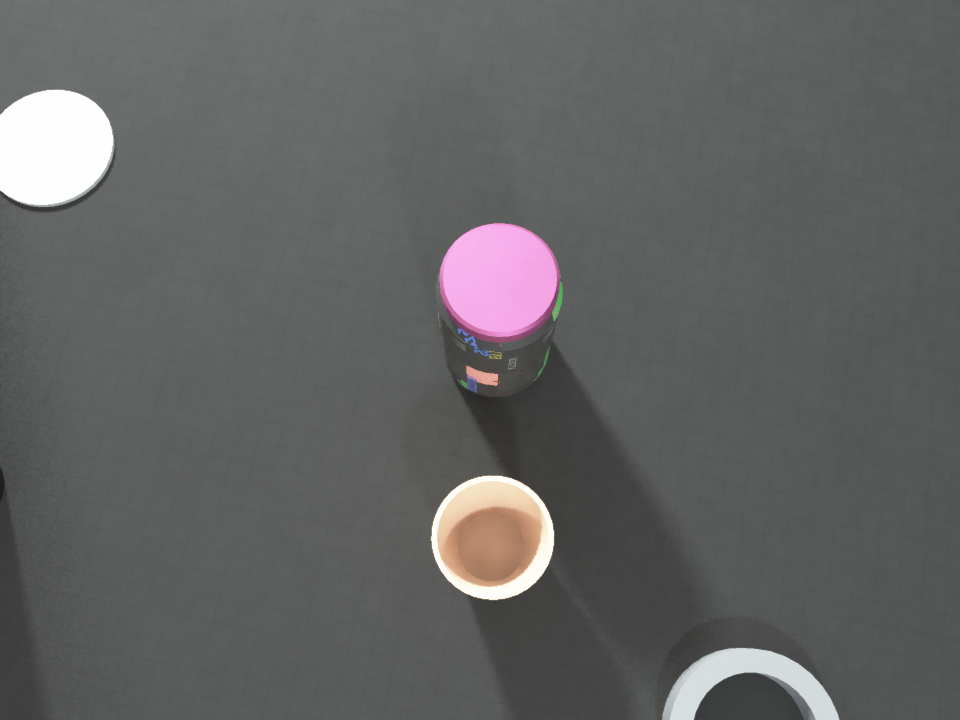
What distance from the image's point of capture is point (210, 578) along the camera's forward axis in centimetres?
61.4

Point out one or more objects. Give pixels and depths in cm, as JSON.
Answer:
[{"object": "jar", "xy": [498, 308], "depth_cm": 52.1}, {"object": "coaster", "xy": [53, 148], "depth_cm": 69.2}]

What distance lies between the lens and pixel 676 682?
1.953 feet

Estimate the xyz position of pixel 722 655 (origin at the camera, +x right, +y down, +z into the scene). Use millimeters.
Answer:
(146, 178, 579)

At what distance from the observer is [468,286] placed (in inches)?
20.64

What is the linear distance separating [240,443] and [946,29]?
1.974ft

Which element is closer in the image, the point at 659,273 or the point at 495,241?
the point at 495,241

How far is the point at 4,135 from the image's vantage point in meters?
0.694

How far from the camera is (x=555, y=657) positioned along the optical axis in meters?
0.601

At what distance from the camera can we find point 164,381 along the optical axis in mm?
649

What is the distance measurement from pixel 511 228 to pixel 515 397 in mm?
150

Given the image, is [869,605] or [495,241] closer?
[495,241]

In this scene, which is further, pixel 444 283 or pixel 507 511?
pixel 507 511

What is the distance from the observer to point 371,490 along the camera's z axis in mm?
629

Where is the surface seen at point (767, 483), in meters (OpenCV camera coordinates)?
(0.189, 0.081, 0.631)

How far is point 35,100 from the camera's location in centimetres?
70.2

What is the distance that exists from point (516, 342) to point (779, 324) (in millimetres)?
226

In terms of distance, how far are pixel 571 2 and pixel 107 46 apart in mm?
351
